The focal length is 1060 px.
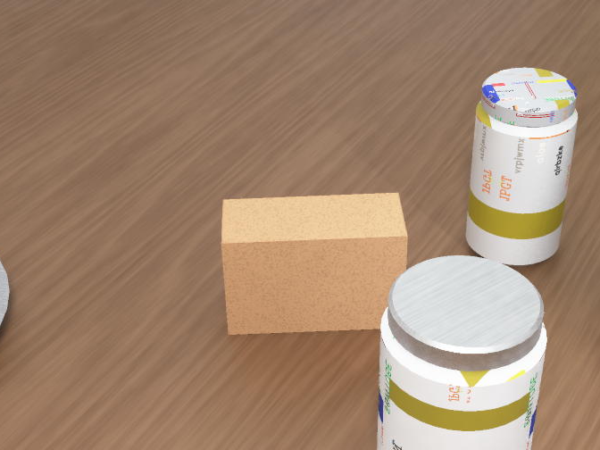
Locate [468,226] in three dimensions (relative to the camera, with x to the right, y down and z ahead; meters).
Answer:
(0.128, 0.001, 0.808)

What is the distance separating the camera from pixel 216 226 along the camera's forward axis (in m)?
0.850

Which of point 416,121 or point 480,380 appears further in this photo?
point 416,121

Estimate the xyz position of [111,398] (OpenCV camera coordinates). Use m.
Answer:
(-0.124, 0.114, 0.691)

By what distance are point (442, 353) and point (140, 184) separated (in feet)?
1.510

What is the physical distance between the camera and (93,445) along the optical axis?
2.156 ft

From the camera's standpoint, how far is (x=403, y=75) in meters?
1.058

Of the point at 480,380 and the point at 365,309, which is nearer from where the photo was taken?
the point at 480,380

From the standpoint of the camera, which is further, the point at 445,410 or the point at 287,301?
the point at 287,301

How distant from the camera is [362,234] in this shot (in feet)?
2.290

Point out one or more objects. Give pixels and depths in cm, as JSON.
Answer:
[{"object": "jar", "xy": [520, 165], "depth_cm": 74.1}, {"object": "box", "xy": [311, 262], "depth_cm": 70.6}]

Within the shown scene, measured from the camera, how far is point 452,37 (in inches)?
44.42

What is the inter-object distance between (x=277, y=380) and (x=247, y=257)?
84mm

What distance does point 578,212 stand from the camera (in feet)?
2.808

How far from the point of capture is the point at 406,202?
0.873 meters

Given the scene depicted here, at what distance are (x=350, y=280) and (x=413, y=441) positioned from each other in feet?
0.629

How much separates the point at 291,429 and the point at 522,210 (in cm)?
23.6

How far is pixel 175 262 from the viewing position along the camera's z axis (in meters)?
0.812
